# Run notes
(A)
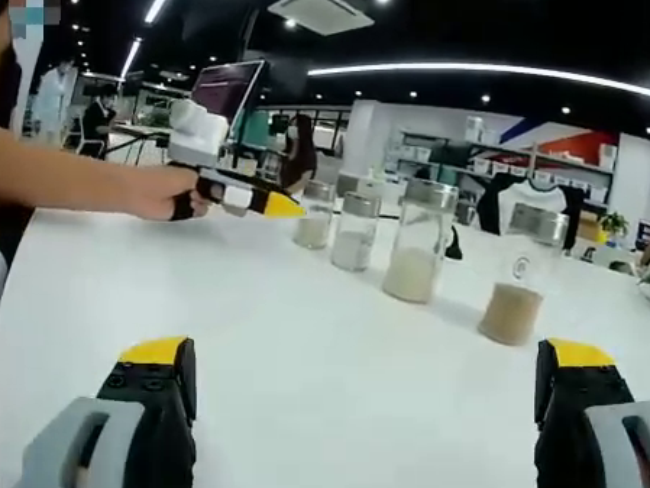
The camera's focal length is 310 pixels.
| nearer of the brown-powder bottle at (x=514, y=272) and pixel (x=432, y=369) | pixel (x=432, y=369) |
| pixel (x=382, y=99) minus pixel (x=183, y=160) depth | 5.539 meters |
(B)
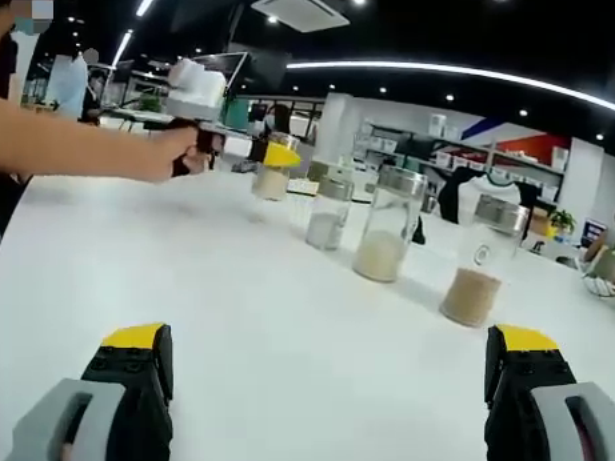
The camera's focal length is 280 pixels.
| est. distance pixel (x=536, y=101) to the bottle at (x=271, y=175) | 5.486 meters |
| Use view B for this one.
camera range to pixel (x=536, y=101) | 3.346 meters |
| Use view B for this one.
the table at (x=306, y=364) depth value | 0.152 meters |
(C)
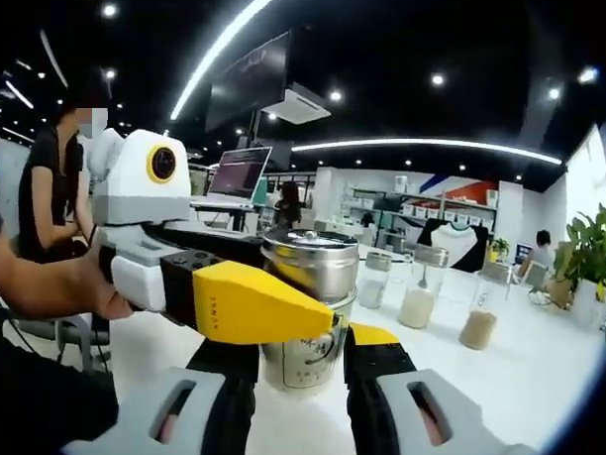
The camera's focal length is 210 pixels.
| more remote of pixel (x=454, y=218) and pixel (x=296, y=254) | pixel (x=454, y=218) |
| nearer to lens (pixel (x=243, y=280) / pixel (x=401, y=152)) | pixel (x=243, y=280) |
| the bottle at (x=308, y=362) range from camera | 0.081 meters |
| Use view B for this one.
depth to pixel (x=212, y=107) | 0.290 meters |
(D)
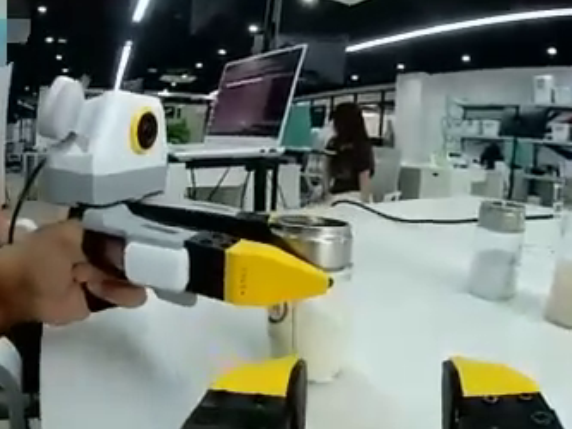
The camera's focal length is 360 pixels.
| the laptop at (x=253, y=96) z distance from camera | 0.850 meters |
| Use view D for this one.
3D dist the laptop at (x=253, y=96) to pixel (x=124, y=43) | 5.799 meters |
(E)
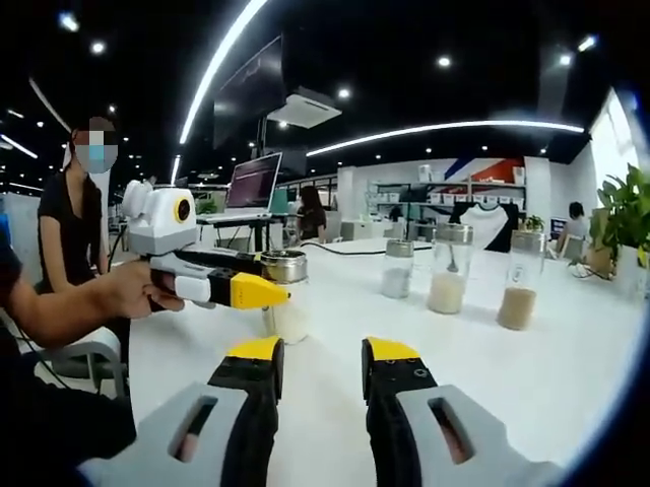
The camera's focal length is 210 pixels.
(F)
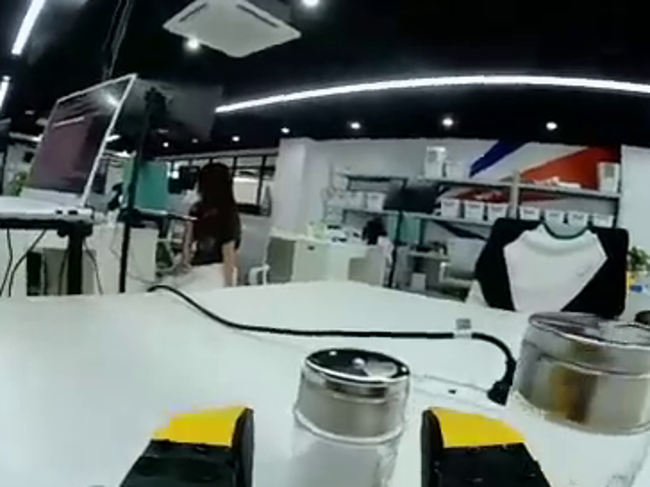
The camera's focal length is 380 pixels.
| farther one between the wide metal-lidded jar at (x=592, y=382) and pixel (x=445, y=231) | pixel (x=445, y=231) |
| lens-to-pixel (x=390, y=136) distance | 5.590 meters |
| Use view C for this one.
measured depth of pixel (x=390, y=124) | 3.516 meters |
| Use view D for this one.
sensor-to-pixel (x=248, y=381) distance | 0.093 meters |
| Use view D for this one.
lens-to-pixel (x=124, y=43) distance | 5.267 meters |
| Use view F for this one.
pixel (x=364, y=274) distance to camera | 3.959 meters |
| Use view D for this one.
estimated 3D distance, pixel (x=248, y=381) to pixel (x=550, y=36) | 5.773 meters |
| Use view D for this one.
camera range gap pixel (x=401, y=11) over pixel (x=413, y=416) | 3.860 meters |
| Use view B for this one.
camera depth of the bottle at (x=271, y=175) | 0.350 meters |
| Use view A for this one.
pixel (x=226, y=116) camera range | 0.747 meters |
